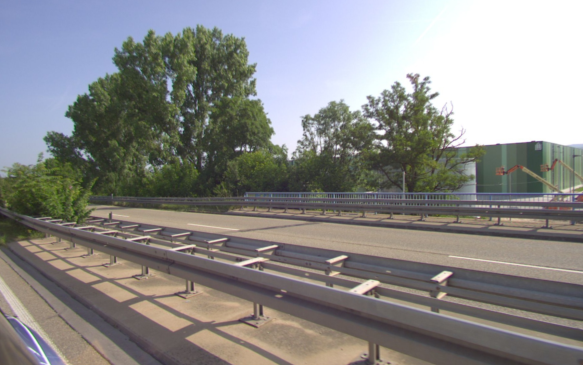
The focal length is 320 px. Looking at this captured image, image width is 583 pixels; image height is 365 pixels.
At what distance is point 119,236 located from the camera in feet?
42.6

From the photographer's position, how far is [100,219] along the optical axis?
10863 mm

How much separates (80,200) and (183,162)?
3356 centimetres

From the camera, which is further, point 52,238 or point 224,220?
point 224,220

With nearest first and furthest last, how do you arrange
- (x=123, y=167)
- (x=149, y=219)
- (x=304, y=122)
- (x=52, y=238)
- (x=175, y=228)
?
(x=52, y=238), (x=175, y=228), (x=149, y=219), (x=304, y=122), (x=123, y=167)

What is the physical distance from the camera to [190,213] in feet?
76.3

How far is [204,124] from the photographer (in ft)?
142

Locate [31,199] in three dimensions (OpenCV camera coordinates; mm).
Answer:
(-8187, 509, 10228)

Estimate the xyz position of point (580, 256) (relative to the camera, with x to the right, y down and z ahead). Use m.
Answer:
(6.71, 1.67, 7.48)

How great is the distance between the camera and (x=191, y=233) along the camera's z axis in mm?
13114

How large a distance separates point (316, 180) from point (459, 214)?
11965 millimetres

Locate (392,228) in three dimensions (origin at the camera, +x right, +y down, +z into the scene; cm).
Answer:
(400, 178, 1288)

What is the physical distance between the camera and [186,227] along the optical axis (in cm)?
1522

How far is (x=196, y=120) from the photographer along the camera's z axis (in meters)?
43.2

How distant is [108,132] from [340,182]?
5836 cm

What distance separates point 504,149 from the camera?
7967cm

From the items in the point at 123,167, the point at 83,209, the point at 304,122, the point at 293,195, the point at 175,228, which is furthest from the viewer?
the point at 123,167

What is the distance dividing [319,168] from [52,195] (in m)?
16.0

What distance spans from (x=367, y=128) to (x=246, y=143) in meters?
12.1

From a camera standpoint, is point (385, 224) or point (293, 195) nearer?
point (385, 224)

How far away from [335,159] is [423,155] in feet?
25.4

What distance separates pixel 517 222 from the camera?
11.6 m

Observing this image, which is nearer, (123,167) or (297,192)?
(297,192)
